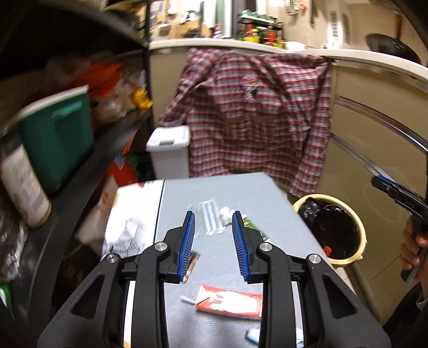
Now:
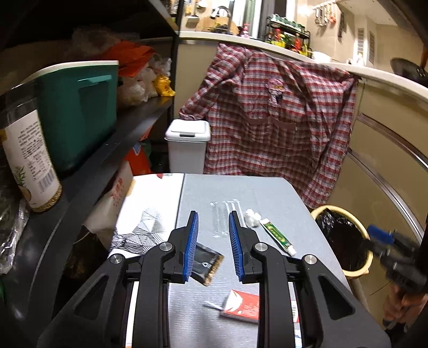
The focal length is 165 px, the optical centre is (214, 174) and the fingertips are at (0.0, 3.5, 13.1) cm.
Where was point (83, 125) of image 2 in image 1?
[62, 152]
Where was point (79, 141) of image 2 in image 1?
[62, 165]
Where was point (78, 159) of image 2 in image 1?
[64, 180]
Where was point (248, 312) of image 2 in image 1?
[226, 307]
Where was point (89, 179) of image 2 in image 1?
[73, 197]
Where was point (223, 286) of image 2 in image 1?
[201, 282]
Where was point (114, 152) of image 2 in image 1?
[93, 170]
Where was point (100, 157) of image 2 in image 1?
[82, 175]
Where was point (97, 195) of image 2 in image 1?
[81, 210]
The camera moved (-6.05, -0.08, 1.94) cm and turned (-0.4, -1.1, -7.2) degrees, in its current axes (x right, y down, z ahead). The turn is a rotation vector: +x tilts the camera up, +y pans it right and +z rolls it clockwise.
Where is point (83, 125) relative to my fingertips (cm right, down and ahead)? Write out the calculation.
In image 1: (62, 152)
Lens distortion: too large to triangulate
Estimated depth ≈ 18.8 cm
Right of the camera ≈ -20.6 cm
Down from the camera ≈ -7.7 cm
From the fingertips = (right, down, depth) − fingertips = (-20.6, -7.7, 18.8) − (0.0, 3.5, 13.1) = (-20.6, -11.2, 5.7) cm
If I closed now, would that point be between the fingertips? no
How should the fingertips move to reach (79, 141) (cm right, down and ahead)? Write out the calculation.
In image 1: (62, 165)
Lens distortion: too large to triangulate
Estimated depth ≈ 18.8 cm
Right of the camera ≈ -21.0 cm
Down from the camera ≈ -5.1 cm
From the fingertips = (right, down, depth) − fingertips = (-21.0, -5.1, 18.8) − (0.0, 3.5, 13.1) = (-21.0, -8.6, 5.7) cm
If I closed now, would that point be between the fingertips? no
